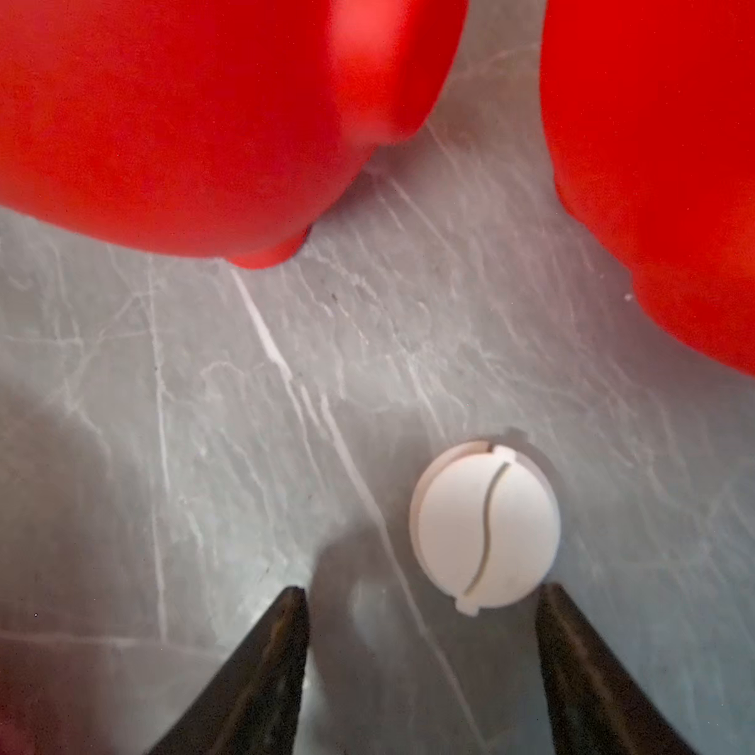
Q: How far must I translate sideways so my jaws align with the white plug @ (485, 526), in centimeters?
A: 1.4 cm right.
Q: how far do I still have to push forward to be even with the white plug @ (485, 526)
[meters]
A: Around 0.011 m.
